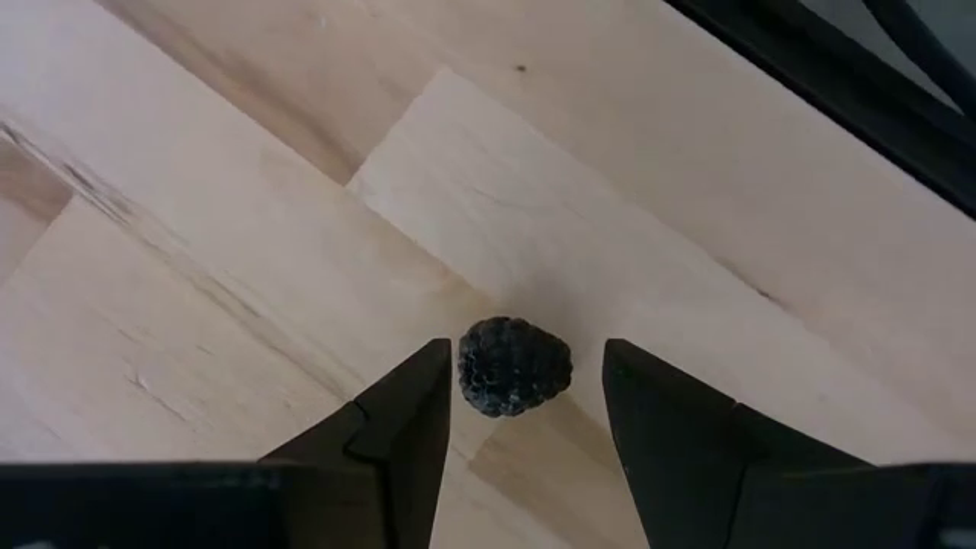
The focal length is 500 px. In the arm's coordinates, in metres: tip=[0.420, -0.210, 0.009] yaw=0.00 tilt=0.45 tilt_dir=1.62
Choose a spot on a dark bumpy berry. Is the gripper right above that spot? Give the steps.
Dark bumpy berry: pixel (513, 360)
Spot straight below the gripper: (536, 364)
Gap right in the picture: about -0.005 m
Gap up in the picture: about 0.001 m
Picture right, in the arm's axes = (cos(yaw), sin(yaw)) = (cos(0.00), sin(0.00)) = (1.000, 0.000)
Picture up, in the arm's axes = (-sin(yaw), cos(yaw)) = (0.000, 1.000)
Move = gap right * picture right + gap up * picture up = -0.005 * (1.000, 0.000) + 0.001 * (0.000, 1.000) = (-0.005, 0.001) m
New position = tip + move = (0.420, -0.210) + (-0.005, 0.001) = (0.415, -0.209) m
Length of the move = sqrt((-0.005)^2 + 0.001^2) = 0.005 m
Lined up (within 0.02 m)? 0.005 < 0.02, so yes
